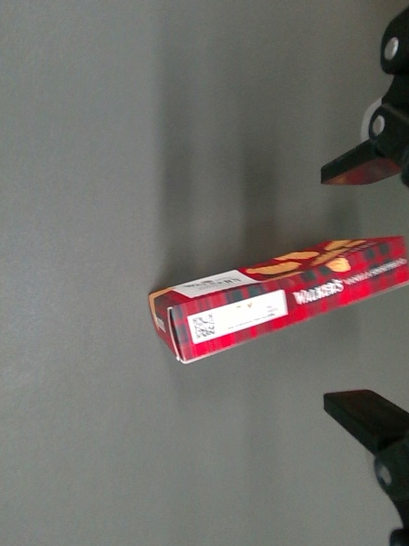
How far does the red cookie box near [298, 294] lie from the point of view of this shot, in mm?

~267 mm

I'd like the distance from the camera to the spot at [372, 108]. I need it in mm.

~401 mm

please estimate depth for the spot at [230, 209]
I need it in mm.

~354 mm

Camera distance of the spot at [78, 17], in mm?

~298 mm

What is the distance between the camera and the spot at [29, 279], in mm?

~301 mm

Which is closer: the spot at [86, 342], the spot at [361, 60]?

the spot at [86, 342]

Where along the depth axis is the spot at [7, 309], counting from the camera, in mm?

~297 mm

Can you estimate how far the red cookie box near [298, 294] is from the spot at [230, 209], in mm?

~126 mm

